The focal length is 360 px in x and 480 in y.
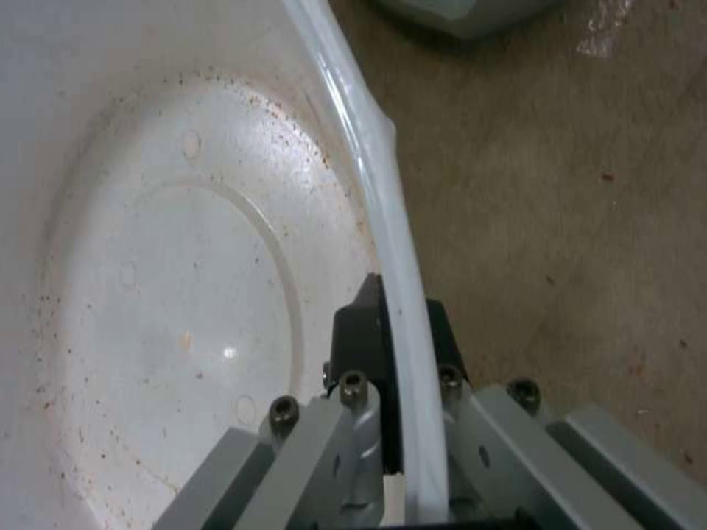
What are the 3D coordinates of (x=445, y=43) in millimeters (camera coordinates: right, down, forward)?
(162, -290, 614)

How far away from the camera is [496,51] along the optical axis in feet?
1.93

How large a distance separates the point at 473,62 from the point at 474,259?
25.2 centimetres

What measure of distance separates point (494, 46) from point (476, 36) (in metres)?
0.05

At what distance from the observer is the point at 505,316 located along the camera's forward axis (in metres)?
0.63

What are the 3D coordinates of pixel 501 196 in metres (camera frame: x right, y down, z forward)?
(0.257, -0.091, 0.614)

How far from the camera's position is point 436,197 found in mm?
639

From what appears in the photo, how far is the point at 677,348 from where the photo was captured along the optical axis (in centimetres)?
56.0

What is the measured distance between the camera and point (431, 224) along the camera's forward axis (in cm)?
64.4

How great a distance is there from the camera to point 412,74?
0.64 meters

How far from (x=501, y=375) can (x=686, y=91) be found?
1.364ft

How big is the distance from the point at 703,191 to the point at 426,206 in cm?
39.9

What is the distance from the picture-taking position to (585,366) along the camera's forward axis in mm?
601

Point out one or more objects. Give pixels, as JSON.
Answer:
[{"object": "container", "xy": [184, 294]}]

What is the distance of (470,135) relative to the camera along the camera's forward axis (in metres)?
0.62
